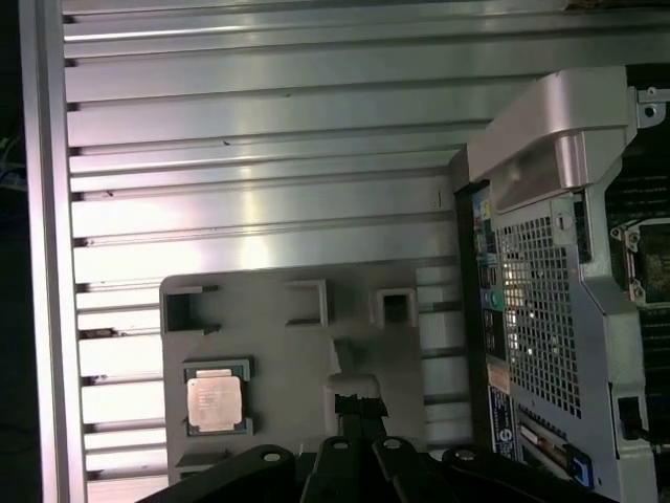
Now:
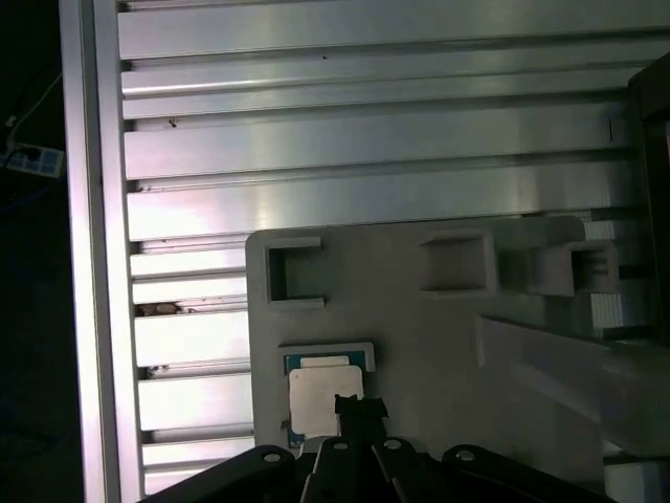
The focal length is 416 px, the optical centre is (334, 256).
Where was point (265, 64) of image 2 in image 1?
[178, 150]
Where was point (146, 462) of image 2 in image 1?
[87, 447]
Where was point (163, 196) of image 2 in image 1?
[101, 249]
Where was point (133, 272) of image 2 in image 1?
[78, 306]
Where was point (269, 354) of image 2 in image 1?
[174, 368]
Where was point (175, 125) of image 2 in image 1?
[112, 194]
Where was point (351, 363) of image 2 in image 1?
[232, 374]
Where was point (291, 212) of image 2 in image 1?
[197, 261]
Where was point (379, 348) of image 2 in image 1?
[255, 363]
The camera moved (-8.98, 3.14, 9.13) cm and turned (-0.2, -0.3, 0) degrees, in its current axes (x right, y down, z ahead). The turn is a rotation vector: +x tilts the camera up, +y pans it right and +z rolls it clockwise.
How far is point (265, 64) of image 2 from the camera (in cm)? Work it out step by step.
In image 1: (178, 150)
Lens distortion: small
Corrected for the turn = (178, 150) rotated by (0.2, 0.3, 0) degrees = (180, 149)
Shift in x = 180 - 265 = -85 px
Pixels from centre = 180 - 334 = -154 px
Depth = (focal length * move right - pixels from centre * move ahead) / shift = (416 * (-8.98) - (-154) * 9.13) / (-85) = (-3735.68 - (-1406.02)) / (-85) = -2329.66 / (-85) = 27.4 cm
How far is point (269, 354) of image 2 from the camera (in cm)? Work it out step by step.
In image 1: (174, 368)
Lens distortion: small
Corrected for the turn = (174, 368) rotated by (0.2, 0.3, 0) degrees = (177, 366)
Shift in x = 177 - 269 = -92 px
Pixels from centre = 177 - 334 = -157 px
Depth = (focal length * move right - pixels from centre * move ahead) / shift = (416 * (-8.98) - (-157) * 9.13) / (-92) = (-3735.68 - (-1433.41)) / (-92) = -2302.27 / (-92) = 25.0 cm
